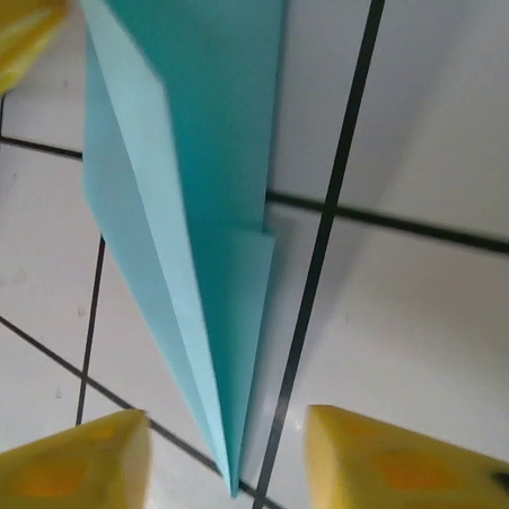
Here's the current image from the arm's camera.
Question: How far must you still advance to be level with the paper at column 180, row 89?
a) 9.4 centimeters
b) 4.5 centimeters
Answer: a) 9.4 centimeters

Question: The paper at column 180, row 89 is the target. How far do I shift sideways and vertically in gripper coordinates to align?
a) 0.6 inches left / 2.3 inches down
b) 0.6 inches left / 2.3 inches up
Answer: b) 0.6 inches left / 2.3 inches up

